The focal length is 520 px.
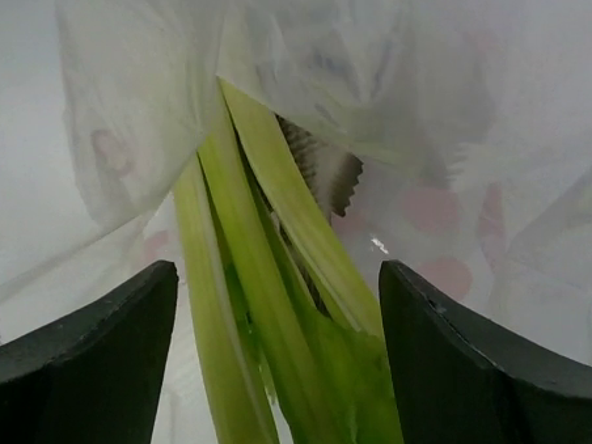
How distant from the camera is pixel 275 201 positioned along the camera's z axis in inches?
6.94

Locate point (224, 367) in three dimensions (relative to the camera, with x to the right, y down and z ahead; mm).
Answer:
(-21, 43, 152)

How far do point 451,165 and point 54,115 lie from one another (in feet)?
0.73

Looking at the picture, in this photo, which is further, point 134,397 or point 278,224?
point 278,224

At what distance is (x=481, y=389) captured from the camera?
0.08 metres

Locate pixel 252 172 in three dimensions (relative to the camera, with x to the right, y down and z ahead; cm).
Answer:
(-1.6, -1.8, 18.3)

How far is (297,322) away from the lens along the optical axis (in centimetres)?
16.0

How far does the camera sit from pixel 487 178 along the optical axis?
0.27 metres

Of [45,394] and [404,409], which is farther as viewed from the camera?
[404,409]

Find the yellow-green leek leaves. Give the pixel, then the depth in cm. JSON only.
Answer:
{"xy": [290, 383], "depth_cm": 15.0}

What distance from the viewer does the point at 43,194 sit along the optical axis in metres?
0.28

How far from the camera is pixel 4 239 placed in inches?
11.13

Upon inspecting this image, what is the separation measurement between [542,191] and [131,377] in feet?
0.76

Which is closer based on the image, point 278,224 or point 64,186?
point 278,224

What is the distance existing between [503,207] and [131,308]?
8.43 inches

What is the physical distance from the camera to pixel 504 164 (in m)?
0.27

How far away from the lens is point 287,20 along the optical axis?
0.27 metres

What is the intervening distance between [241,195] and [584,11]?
23.1cm
